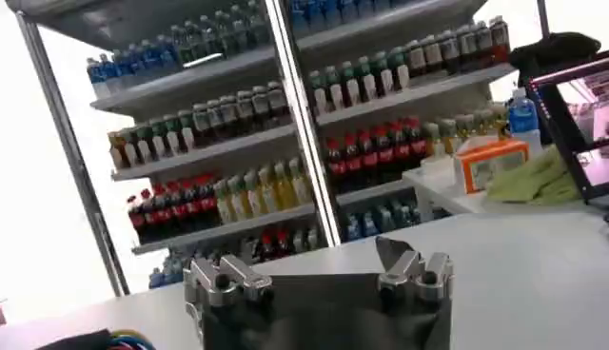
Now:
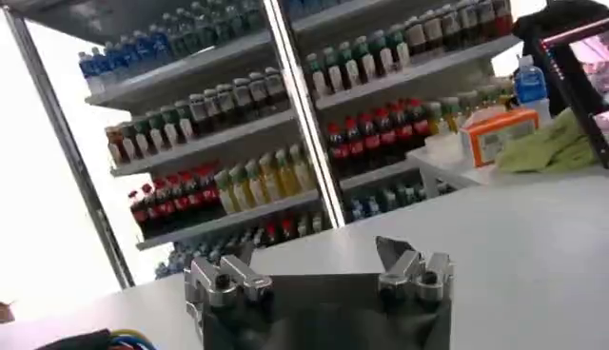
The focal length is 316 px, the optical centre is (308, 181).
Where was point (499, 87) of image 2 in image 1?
[495, 113]
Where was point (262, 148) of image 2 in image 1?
[261, 160]
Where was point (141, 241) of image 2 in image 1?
[137, 245]
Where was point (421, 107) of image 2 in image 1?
[419, 128]
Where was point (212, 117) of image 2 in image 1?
[214, 127]
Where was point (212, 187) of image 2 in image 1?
[211, 196]
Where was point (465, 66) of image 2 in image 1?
[464, 89]
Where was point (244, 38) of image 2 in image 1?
[249, 52]
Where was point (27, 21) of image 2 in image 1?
[39, 26]
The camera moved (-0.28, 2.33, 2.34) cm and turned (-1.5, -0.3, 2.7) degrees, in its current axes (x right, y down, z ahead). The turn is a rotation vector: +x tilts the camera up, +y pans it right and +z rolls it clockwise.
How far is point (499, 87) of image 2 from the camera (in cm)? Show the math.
Match in image 1: (495, 113)
Lens distortion: small
Corrected for the turn = (495, 113) rotated by (1.5, 0.3, -2.7) degrees = (495, 95)
Parallax in y = 95 - 87 = 8 px, too small to triangulate
Depth by eye ≈ 127.8 cm
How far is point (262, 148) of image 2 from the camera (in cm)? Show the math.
Match in image 1: (261, 160)
Lens distortion: small
Corrected for the turn = (261, 160) rotated by (1.5, 0.3, -2.7) degrees = (261, 154)
Parallax in y = 154 - 148 = 6 px, too small to triangulate
Depth by eye ≈ 170.6 cm
